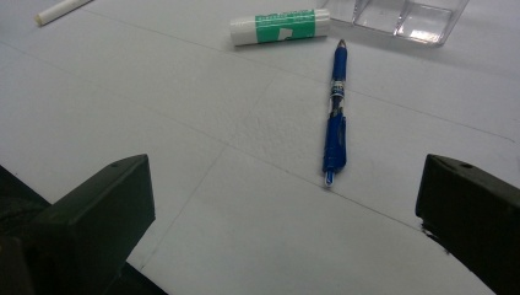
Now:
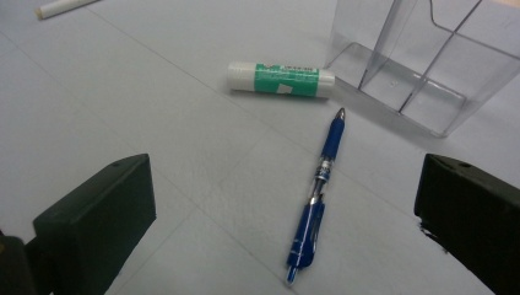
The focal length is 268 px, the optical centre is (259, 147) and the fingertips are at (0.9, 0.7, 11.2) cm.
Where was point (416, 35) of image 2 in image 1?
out of view
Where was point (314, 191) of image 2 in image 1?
[333, 106]
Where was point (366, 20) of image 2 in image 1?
out of view
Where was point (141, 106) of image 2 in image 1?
[154, 76]
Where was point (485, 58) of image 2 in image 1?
out of view
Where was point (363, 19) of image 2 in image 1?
out of view
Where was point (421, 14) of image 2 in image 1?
out of view
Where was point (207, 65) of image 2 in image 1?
[208, 32]
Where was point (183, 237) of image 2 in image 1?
[220, 172]
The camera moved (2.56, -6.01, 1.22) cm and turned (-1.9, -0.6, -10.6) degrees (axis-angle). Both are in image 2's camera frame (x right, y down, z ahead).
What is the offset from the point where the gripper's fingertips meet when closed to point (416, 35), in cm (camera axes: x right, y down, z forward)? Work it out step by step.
Match in image 1: out of view, so can't triangulate
Depth by eye: about 19.7 cm
Right of the camera: about 11.7 cm
Down from the camera: about -8.3 cm
Offset = (right, down, depth) - fingertips = (11.7, -8.3, 19.7) - (0.9, 0.7, 11.2) = (10.8, -9.0, 8.5) cm
Between the fingers? no
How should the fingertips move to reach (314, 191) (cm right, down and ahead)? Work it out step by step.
Match in image 1: (333, 106)
Lens distortion: small
Corrected for the turn = (333, 106) rotated by (1.9, 0.6, 10.6) degrees = (344, 111)
Parallax in y = 111 - 191 = -80 px
Pixels from centre = 111 - 147 = -36 px
Depth = (focal length * move down - pixels from centre * move ahead) / parallax = (268 * (-6.01) - (-36) * 1.22) / (-80) = (-1610.68 - (-43.92)) / (-80) = -1566.76 / (-80) = 19.6 cm
Right of the camera = (x - centre x) * depth / focal length = (314 - 259) * 19.6 / 268 = 4.0 cm
Down from the camera = (y - centre y) * depth / focal length = (191 - 147) * 19.6 / 268 = 3.2 cm
Offset = (right, down, depth) - fingertips = (4.0, 3.2, 19.6) - (0.9, 0.7, 11.2) = (3.1, 2.5, 8.4) cm
Between the fingers? no
